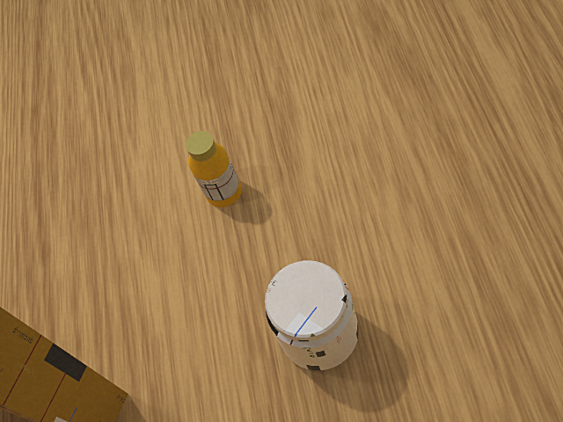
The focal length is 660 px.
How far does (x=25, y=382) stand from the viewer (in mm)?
516

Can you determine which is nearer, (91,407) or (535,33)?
(91,407)

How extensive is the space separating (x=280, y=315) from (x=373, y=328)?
12.3 cm

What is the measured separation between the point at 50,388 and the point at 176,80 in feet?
1.517

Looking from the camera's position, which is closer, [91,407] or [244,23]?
[91,407]

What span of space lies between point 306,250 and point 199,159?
0.493 feet

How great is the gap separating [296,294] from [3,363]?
0.243m

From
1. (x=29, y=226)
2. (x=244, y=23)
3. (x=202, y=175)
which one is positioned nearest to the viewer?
(x=202, y=175)

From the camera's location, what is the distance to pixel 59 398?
0.563 metres

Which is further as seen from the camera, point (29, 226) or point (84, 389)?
point (29, 226)

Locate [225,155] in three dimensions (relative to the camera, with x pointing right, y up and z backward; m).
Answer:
(-0.060, 0.060, -0.714)

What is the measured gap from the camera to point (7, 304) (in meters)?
0.755

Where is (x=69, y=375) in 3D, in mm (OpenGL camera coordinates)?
(-182, -142, -570)

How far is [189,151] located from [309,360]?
0.245 metres

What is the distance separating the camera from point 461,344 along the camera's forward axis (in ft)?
2.092

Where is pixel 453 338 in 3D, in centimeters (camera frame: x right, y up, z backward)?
(16.6, -12.3, -64.2)

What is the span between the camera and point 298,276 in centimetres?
59.9

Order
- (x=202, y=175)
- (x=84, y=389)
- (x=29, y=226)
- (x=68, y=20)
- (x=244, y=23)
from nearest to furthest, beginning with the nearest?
1. (x=84, y=389)
2. (x=202, y=175)
3. (x=29, y=226)
4. (x=244, y=23)
5. (x=68, y=20)

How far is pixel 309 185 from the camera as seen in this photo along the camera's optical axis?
759mm

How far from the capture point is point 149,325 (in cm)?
70.8

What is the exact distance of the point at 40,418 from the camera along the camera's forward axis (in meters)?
0.544

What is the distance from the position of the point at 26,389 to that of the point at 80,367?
67 mm

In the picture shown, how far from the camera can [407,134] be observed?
768mm
